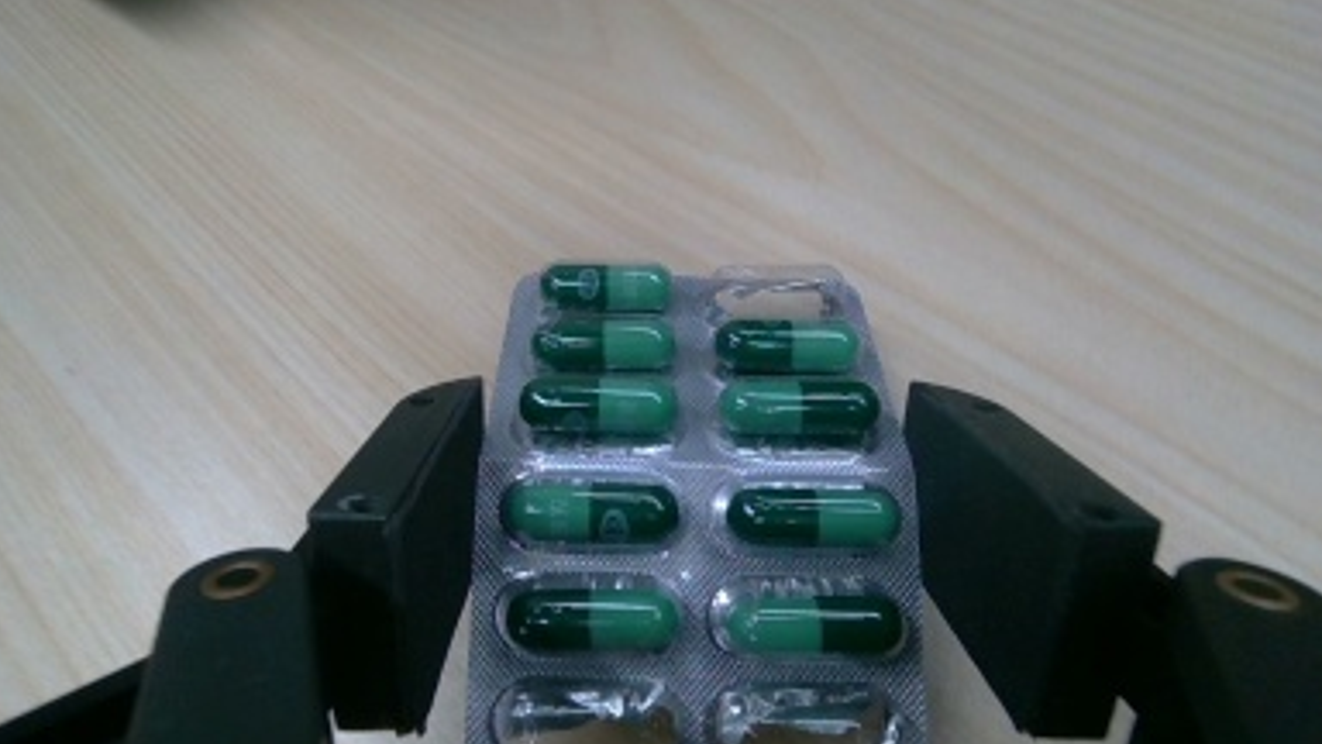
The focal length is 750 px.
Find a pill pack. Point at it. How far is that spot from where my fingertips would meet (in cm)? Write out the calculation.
Where the fingertips would meet: pixel (677, 418), depth ≈ 11.2 cm
Pill pack: pixel (697, 594), depth ≈ 7.9 cm
Ahead = object depth - fingertip depth = 7.9 - 11.2 = -3.3 cm
Right of the fingertips ≈ -0.1 cm
Down from the fingertips ≈ 1.7 cm
Distance = √(ahead² + right² + down²) = √((-3.3)² + (-0.1)² + 1.7²) = 3.7 cm
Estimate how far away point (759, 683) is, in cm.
7.6
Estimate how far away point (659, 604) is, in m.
0.08
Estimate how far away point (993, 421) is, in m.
0.08
